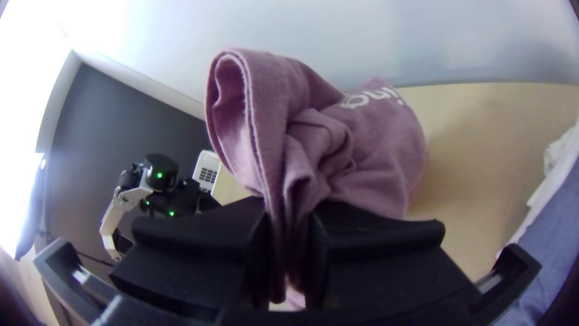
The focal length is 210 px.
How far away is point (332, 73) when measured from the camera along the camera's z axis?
18.87 inches

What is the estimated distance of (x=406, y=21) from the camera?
0.25 m

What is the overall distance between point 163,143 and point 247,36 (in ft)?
4.87

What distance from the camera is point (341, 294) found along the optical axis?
2.9 cm

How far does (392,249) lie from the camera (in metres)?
0.04

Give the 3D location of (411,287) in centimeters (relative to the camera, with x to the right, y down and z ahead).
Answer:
(2.4, 3.0, 2.8)

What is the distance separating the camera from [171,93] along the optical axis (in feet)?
3.69

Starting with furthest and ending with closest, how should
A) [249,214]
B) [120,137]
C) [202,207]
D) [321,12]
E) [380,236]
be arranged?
[120,137]
[202,207]
[321,12]
[249,214]
[380,236]

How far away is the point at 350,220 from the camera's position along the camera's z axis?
0.06 m

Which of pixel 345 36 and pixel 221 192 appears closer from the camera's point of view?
pixel 345 36

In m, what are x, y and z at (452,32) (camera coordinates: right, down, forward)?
(0.260, -0.169, 0.221)

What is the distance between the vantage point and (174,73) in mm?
789

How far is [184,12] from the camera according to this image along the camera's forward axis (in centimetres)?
37.8

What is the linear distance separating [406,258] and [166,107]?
1.86 m

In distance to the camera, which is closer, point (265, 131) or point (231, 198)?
point (265, 131)

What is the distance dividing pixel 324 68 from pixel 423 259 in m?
0.48

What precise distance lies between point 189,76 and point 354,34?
28.16 inches

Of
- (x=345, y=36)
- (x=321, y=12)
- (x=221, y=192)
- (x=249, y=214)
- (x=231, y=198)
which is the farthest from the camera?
(x=221, y=192)

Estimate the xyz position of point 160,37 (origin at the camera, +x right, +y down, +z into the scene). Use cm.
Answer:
(-41.1, -32.0, 50.7)

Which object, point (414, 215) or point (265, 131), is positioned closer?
point (265, 131)

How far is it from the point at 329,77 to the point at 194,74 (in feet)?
1.80

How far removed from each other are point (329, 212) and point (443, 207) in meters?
0.27

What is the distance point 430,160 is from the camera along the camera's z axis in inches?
10.30
